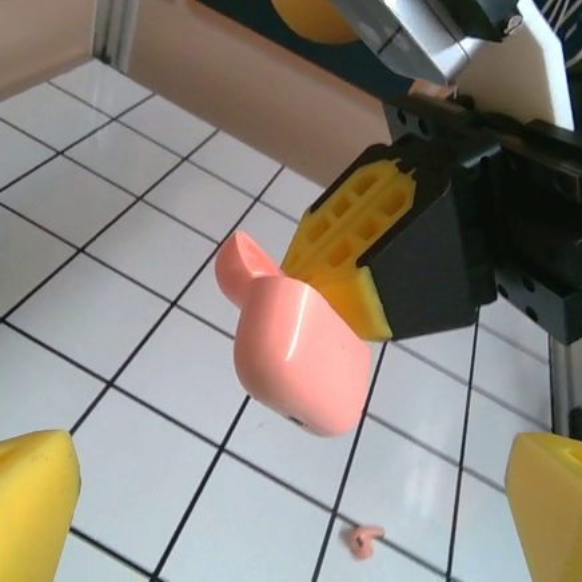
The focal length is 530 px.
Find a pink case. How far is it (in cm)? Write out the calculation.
Position in the image: (302, 362)
Edge pixels: (245, 389), (321, 296)
Apparent size = √((321 − 245)² + (389 − 296)²) = 120 px
Actual size ≈ 3.2 cm
Depth = focal length × actual size / apparent size = 530 × 3.2 / 120 = 14.1 cm
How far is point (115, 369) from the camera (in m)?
0.420
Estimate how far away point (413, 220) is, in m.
0.162
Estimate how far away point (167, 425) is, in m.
0.405
